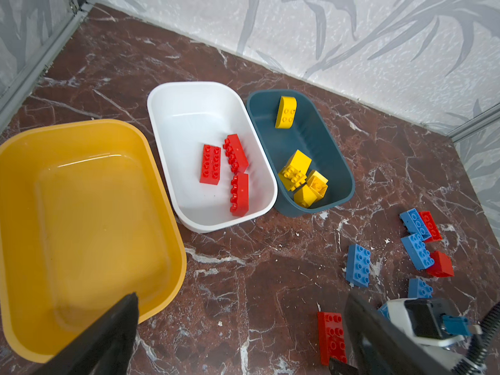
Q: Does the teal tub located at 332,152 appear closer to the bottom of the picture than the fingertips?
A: no
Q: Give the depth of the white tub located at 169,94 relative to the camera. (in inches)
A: 14.2 inches
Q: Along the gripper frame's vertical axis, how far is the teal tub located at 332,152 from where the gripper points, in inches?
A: 1.8 inches down
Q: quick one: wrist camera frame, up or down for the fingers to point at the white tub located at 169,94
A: up
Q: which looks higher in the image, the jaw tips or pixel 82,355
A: the jaw tips
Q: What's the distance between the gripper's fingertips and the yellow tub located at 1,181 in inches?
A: 11.9 inches
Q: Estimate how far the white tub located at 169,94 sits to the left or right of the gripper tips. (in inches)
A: 4.6 inches left
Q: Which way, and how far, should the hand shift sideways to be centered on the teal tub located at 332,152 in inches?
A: 7.5 inches right
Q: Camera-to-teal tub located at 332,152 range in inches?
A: 16.7 inches
